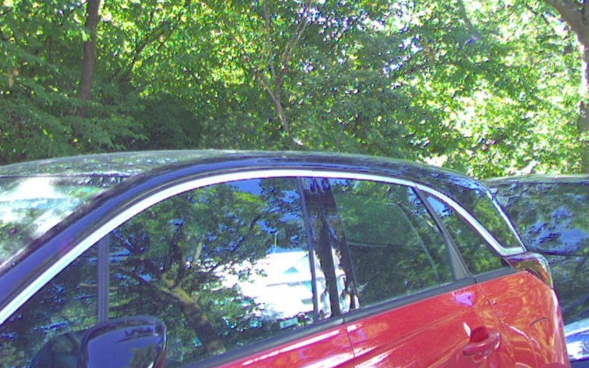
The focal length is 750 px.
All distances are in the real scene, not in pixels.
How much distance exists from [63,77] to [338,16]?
13.1 feet

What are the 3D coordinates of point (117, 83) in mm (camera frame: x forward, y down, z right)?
(9808, -1297, -2382)

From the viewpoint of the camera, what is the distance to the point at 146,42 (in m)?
12.2

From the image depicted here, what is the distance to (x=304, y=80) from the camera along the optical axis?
8.67 m

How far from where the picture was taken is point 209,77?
40.4ft

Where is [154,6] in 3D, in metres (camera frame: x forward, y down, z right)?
(10.55, -2.46, -2.01)

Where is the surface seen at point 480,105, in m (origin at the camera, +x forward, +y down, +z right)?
(13.32, -1.26, 3.00)

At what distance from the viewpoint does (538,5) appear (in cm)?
2842

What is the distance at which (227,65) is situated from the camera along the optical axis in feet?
45.4

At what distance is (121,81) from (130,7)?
1665 mm

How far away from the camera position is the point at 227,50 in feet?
41.1

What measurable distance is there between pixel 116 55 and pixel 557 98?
8082 millimetres

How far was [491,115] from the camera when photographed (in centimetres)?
1330

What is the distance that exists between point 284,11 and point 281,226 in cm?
746

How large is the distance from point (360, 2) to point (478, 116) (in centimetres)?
455

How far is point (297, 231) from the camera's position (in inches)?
157

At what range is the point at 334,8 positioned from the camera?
10.8 metres
